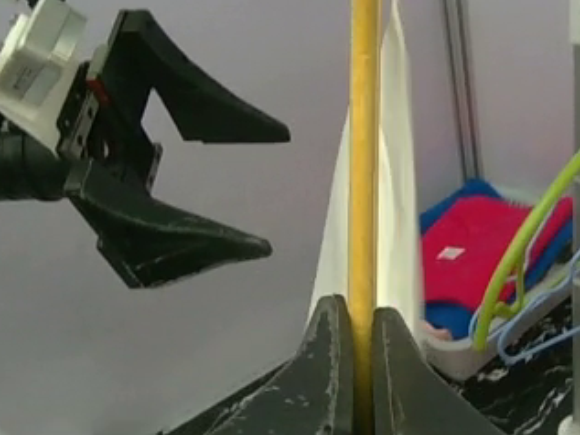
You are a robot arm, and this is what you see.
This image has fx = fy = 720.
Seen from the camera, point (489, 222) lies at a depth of 106 centimetres.
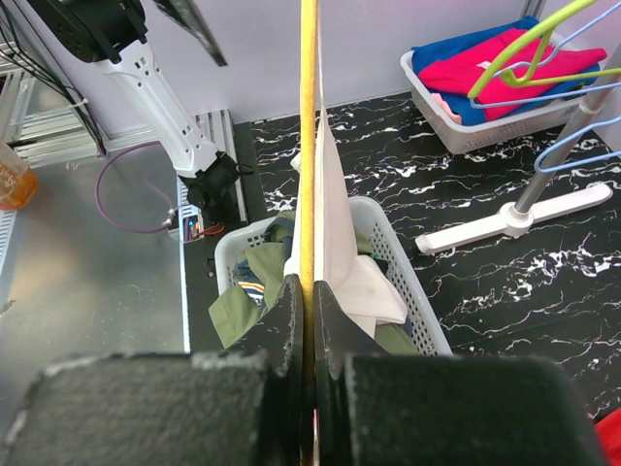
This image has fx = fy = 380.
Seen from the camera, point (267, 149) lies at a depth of 82 centimetres.
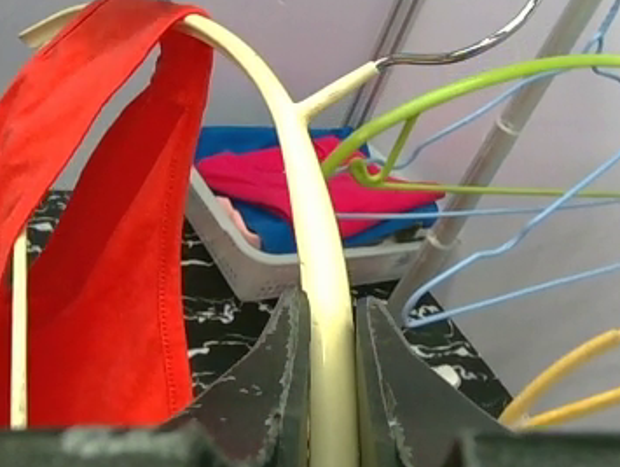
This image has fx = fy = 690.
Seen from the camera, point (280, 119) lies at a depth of 19 centimetres.
